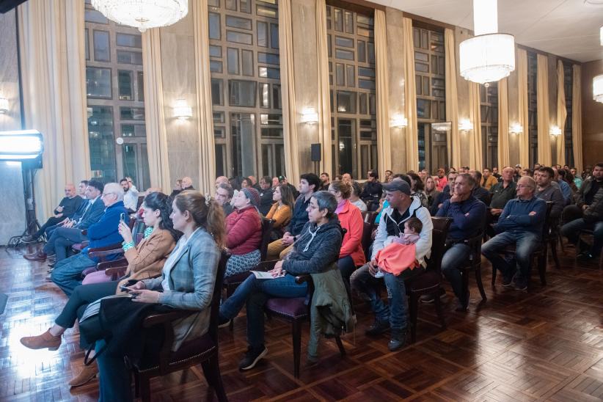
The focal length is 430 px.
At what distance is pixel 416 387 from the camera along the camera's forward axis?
2602 millimetres

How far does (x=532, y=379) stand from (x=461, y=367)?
1.34 feet

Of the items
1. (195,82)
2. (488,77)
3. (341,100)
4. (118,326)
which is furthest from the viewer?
(341,100)

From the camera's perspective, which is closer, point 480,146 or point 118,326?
point 118,326

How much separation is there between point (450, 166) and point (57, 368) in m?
12.8

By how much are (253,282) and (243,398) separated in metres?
0.73

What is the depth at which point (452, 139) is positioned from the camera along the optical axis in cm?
1373

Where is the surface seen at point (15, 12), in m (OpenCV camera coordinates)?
(-5.37, -3.53, 8.12)

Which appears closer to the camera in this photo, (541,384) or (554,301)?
(541,384)

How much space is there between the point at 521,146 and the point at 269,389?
16196mm

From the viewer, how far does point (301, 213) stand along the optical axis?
15.3 feet

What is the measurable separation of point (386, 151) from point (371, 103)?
4.84 ft

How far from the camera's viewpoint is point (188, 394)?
262 cm

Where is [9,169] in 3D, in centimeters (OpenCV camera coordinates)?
(-557, -59, 825)

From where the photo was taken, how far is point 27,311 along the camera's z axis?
4254 mm

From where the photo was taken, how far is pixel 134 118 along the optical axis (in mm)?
9086

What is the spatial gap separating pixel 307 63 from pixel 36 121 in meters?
6.11

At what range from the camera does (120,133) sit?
9016mm

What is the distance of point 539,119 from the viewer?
17.1 metres

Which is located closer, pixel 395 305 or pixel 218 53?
pixel 395 305

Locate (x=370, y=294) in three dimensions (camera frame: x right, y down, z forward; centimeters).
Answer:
(57, 77, 356)

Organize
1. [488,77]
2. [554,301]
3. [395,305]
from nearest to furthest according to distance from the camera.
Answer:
[395,305]
[554,301]
[488,77]

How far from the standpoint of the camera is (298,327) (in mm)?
2789
